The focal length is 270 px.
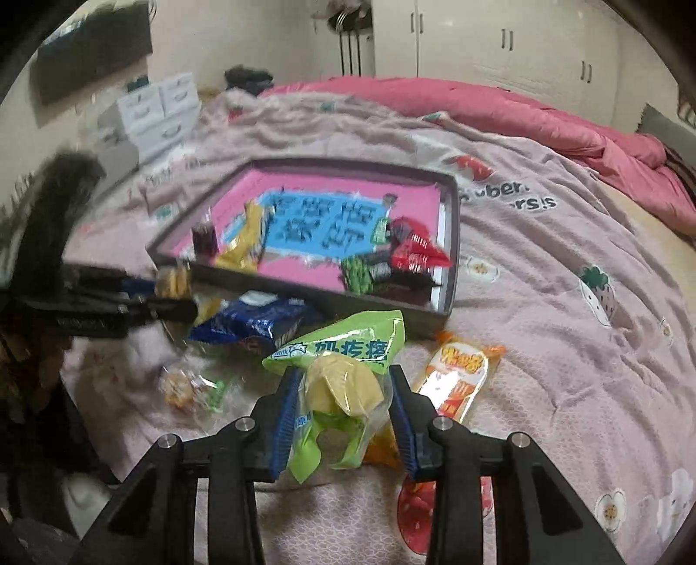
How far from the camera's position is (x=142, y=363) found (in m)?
0.18

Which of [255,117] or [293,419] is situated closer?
[293,419]

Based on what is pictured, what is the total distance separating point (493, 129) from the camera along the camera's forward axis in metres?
0.50

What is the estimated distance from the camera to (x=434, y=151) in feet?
1.14

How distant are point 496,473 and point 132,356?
26.5cm

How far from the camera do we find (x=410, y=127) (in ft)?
1.50

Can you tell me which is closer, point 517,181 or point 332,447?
point 332,447

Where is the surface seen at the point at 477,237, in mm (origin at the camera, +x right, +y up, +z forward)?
(141, 71, 254)

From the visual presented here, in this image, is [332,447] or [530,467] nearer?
[530,467]

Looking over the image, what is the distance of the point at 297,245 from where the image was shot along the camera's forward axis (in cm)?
25.4

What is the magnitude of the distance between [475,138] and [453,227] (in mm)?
337

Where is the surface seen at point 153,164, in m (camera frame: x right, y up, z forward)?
(-1.025, 0.747, 1.007)

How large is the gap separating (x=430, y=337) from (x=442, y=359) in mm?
36

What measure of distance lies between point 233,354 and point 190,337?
3.6 cm

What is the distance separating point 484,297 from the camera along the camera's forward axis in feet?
0.64

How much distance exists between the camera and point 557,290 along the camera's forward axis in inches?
7.95

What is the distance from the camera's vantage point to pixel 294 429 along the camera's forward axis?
9.3cm

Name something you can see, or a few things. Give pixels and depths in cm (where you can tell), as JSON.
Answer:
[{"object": "blue packet", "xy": [257, 322], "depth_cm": 15.8}, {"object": "small clear-wrapped snack", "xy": [183, 387]}, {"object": "jelly cup", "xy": [205, 239], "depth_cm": 23.4}, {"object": "orange packet", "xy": [461, 374], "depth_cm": 13.7}, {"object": "lime green packet", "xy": [348, 348]}, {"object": "red packet", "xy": [413, 252], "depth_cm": 16.4}]
